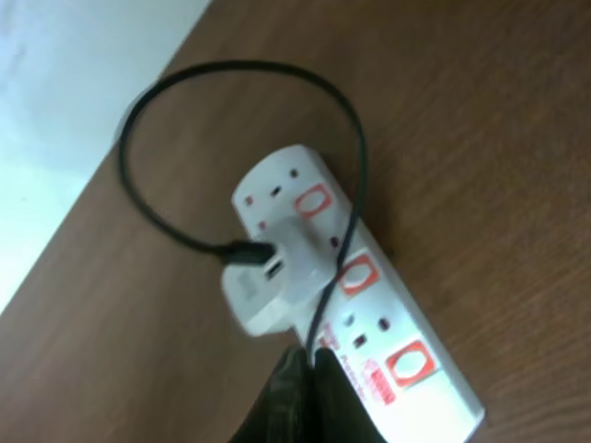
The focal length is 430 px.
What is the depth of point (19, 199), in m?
0.467
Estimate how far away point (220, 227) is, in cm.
35.3
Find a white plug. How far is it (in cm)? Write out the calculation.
Position in the image: (268, 290)
Edge pixels: (237, 317), (317, 239)
Size in pixels = sqrt((317 - 237)^2 + (317 - 239)^2) = 112 px
Physical size: about 6.4 cm
Distance from the camera = focal length * physical size / size in pixels = 430 * 6.4 / 112 = 24.6 cm
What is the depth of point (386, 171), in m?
0.269
